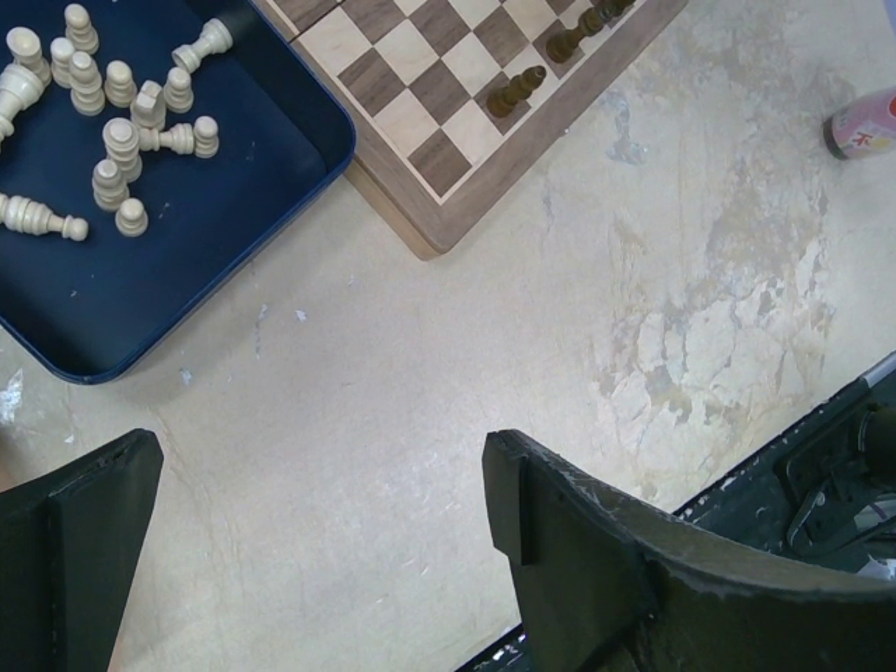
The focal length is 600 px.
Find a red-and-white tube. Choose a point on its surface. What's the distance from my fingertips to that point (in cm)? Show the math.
Where the fingertips would meet: at (328, 443), depth: about 14.8 cm
Red-and-white tube: at (885, 115), depth: about 46.3 cm
Forward = object depth - fingertip depth = 46.3 - 14.8 = 31.5 cm
Right of the fingertips: about 41.6 cm
Down from the fingertips: about -20.1 cm
Straight-line distance = sqrt(forward^2 + right^2 + down^2) = sqrt(31.5^2 + 41.6^2 + (-20.1)^2) = 55.9 cm
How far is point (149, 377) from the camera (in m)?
0.314
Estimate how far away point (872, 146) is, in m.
0.482
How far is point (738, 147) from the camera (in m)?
0.469
